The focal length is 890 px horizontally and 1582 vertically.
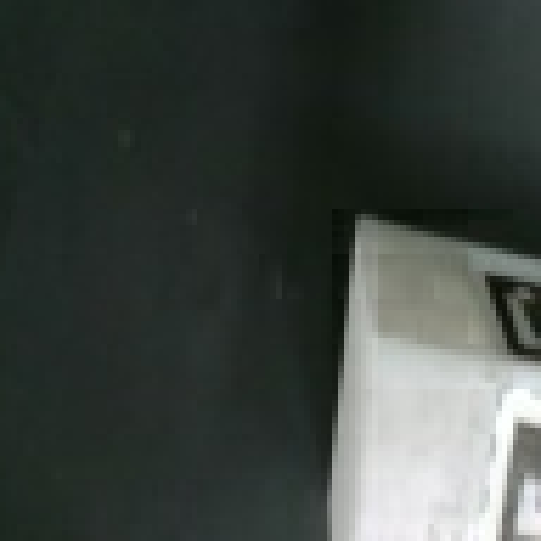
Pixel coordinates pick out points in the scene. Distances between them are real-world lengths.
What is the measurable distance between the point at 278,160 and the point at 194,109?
1.4cm

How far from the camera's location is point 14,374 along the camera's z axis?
15.2 cm

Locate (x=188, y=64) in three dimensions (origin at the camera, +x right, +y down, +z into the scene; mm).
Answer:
(-13, -18, 142)

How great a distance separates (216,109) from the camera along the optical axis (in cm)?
14.3

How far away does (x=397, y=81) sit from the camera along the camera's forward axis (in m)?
0.141

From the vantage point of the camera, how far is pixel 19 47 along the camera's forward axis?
5.59 inches

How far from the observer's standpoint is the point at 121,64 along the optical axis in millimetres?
142

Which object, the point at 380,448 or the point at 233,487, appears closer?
the point at 380,448

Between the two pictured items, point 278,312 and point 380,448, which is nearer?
point 380,448

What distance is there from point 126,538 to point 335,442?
37mm

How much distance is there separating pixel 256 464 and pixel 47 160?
0.044 meters

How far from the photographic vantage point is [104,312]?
0.150 metres

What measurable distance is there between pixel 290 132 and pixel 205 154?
0.014 metres

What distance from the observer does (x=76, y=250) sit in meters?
0.148

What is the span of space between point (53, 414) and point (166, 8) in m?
0.043

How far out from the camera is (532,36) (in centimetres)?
13.9

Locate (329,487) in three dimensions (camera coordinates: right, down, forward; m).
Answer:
(0.010, 0.021, 0.155)

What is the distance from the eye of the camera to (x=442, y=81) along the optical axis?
0.141 metres

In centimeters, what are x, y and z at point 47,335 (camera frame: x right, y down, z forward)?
(-3.6, 0.6, 15.1)
